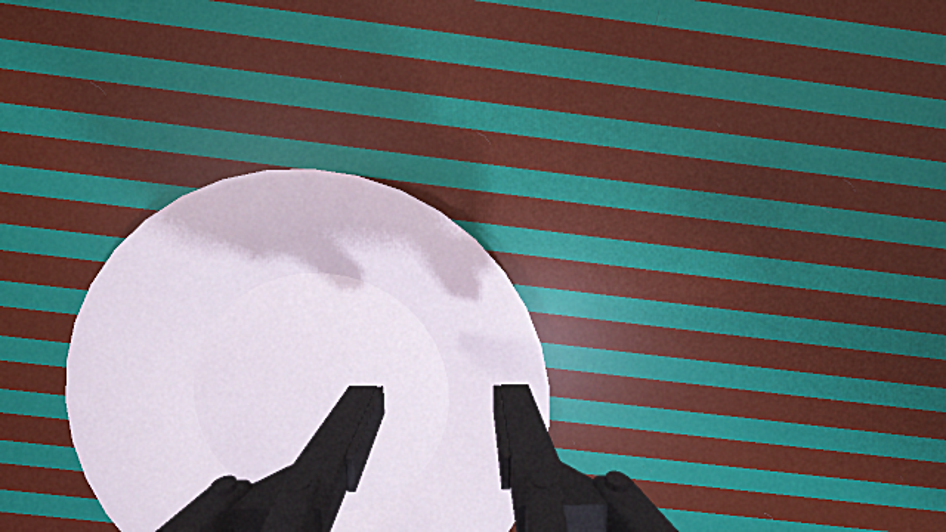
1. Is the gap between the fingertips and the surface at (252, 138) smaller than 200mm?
Yes
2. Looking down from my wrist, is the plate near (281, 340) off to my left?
Yes
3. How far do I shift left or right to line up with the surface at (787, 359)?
Right 16.7cm
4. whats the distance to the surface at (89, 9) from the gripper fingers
22.4cm
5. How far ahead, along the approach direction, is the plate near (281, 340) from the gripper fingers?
7.0cm
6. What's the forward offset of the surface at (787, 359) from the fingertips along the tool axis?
7.5cm
